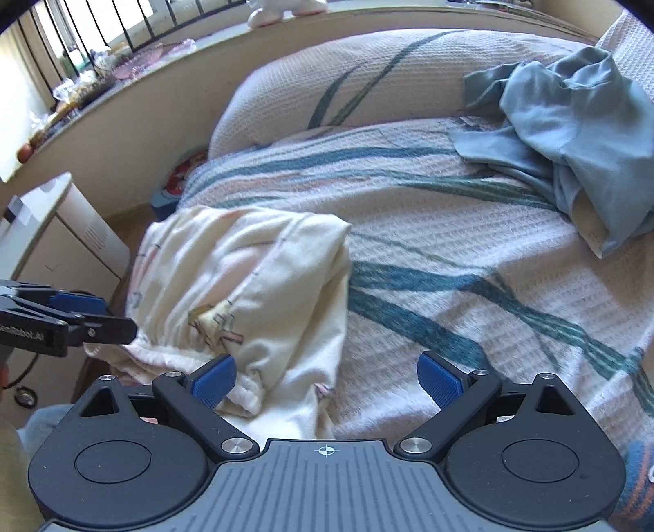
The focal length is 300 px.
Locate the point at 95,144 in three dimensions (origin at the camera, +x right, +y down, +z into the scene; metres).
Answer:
(-0.777, -0.439, 0.715)

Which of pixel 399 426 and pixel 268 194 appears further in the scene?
pixel 268 194

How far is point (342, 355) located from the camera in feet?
0.621

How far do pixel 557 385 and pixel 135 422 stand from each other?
0.115m

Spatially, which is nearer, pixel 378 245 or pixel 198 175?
pixel 378 245

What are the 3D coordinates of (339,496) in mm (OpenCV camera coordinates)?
(2, 37, 41)

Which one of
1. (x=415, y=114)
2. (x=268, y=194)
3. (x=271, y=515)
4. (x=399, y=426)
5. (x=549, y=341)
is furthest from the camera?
(x=415, y=114)

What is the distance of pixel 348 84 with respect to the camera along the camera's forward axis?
1.201ft

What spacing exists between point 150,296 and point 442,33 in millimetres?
600

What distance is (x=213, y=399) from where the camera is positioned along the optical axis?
0.320 ft

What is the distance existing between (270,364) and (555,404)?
145mm

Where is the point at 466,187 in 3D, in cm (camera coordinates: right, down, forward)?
(12.5, -8.0, 24.6)

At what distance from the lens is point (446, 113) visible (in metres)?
0.352

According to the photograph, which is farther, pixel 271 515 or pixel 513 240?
pixel 513 240

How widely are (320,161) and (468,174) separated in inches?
6.26

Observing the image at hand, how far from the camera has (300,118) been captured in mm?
386

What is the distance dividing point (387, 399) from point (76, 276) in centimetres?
61.6

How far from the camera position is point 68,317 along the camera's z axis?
137mm

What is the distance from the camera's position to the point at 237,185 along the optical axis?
309 mm

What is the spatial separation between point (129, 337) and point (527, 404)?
21.7 cm

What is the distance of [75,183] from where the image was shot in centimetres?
82.5

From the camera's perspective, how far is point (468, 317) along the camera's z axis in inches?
7.29

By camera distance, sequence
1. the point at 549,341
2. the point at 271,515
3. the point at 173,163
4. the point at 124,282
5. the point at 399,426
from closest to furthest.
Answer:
the point at 271,515 < the point at 399,426 < the point at 549,341 < the point at 124,282 < the point at 173,163
